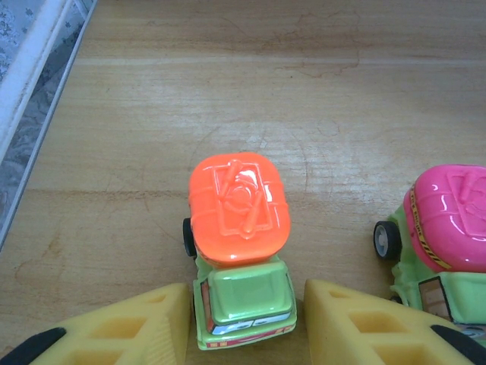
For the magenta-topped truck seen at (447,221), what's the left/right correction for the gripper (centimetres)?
right: 5.0 cm
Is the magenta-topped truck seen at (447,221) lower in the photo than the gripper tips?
no
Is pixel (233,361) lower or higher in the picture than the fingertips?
lower
